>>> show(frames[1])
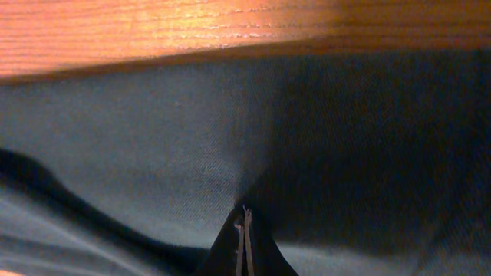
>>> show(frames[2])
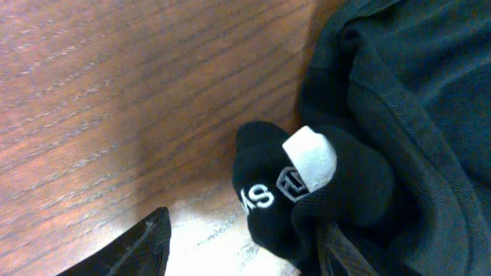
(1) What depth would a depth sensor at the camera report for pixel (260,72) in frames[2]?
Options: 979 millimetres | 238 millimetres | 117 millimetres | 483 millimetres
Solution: 117 millimetres
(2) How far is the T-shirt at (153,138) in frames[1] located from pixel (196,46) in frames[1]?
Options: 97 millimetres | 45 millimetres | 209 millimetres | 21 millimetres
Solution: 45 millimetres
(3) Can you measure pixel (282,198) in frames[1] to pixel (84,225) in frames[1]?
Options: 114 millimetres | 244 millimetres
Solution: 114 millimetres
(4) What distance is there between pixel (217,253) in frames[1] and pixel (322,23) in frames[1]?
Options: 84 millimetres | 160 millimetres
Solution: 84 millimetres
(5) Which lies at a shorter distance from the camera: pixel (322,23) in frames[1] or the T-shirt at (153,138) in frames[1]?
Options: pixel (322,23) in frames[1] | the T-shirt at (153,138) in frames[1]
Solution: pixel (322,23) in frames[1]
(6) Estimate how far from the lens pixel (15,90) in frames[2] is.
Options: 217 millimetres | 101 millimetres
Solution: 101 millimetres
